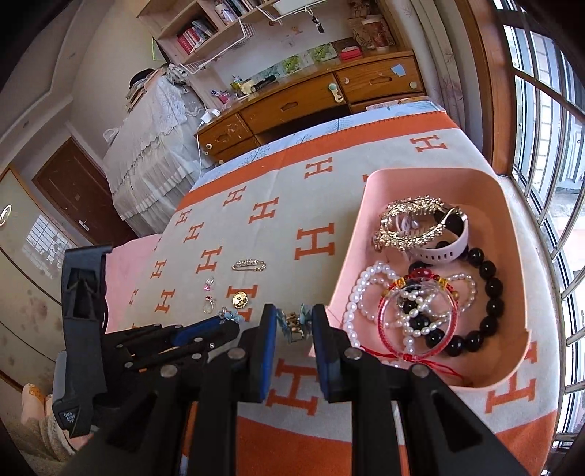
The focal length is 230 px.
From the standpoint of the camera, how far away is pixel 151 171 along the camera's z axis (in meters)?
1.245

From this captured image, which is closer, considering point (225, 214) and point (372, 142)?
point (372, 142)

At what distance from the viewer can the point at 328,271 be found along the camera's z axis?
211 millimetres

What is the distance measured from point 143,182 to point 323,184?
5.350ft

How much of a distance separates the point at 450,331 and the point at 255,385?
12.2 centimetres

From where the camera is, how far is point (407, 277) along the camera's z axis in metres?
0.146

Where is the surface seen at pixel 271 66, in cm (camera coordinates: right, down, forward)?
(-14.1, -119.1, 105.8)

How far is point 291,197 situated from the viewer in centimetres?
31.4

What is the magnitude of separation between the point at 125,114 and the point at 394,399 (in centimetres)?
216.2

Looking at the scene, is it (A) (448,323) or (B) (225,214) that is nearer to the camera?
(A) (448,323)

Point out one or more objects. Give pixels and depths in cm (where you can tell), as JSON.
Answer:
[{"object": "pink tray", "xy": [487, 210]}, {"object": "small blue-and-gold brooch", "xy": [292, 324], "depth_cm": 12.3}]

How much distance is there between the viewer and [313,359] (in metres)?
0.166

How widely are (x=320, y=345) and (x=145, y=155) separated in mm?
1716

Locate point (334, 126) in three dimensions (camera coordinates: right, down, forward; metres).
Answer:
(0.086, -0.262, 0.409)

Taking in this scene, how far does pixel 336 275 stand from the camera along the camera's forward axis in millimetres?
205

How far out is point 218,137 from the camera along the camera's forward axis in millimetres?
1044

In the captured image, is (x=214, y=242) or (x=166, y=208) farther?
(x=166, y=208)

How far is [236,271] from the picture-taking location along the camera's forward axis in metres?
0.275
